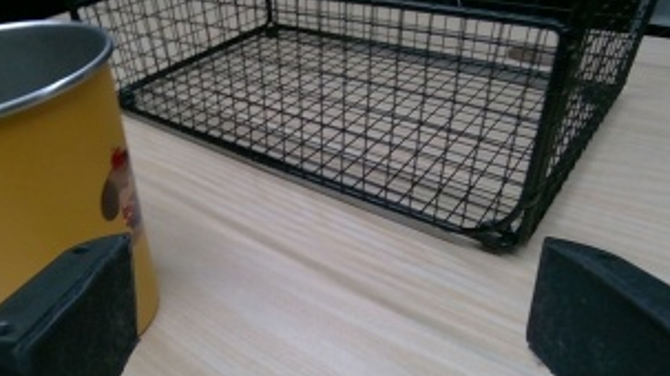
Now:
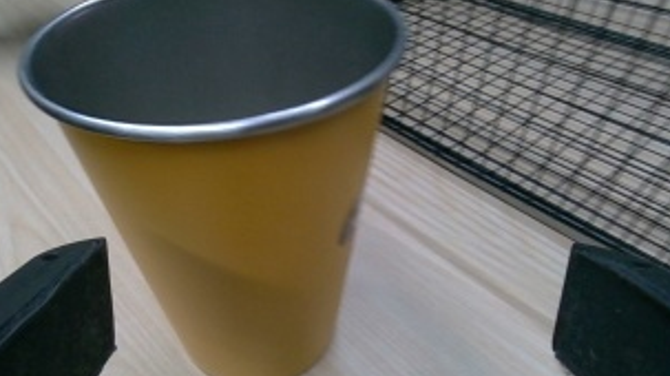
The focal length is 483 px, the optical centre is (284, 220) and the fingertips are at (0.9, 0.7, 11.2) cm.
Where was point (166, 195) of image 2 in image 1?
out of view
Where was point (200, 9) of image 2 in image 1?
out of view
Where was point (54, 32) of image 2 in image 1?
out of view
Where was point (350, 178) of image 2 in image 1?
[98, 153]
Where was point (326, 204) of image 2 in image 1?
[76, 178]
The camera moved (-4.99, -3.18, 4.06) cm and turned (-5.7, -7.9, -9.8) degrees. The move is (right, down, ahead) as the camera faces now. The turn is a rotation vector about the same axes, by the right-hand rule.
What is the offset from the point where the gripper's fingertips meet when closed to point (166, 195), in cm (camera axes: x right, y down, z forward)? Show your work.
Same point in image 1: out of view, so can't triangulate
Estimated depth ≈ 9.3 cm
Right of the camera = (x − centre x) × depth / focal length = (166 − 284) × 9.3 / 483 = -2.3 cm
Down from the camera = (y − centre y) × depth / focal length = (195 − 220) × 9.3 / 483 = -0.5 cm
From the fingertips = (right, down, depth) − fingertips = (-2.3, -0.5, 9.3) − (0.9, 0.7, 11.2) = (-3.2, -1.2, -1.9) cm
Would closing now pinch that exact spot? maybe
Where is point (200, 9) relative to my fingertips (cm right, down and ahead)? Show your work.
Same point in image 1: out of view, so can't triangulate
Estimated depth ≈ 14.1 cm
Right of the camera = (x − centre x) × depth / focal length = (200 − 284) × 14.1 / 483 = -2.5 cm
Down from the camera = (y − centre y) × depth / focal length = (9 − 220) × 14.1 / 483 = -6.2 cm
From the fingertips = (right, down, depth) − fingertips = (-2.5, -6.2, 14.1) − (0.9, 0.7, 11.2) = (-3.4, -6.9, 2.9) cm
Would closing now pinch that exact spot? no
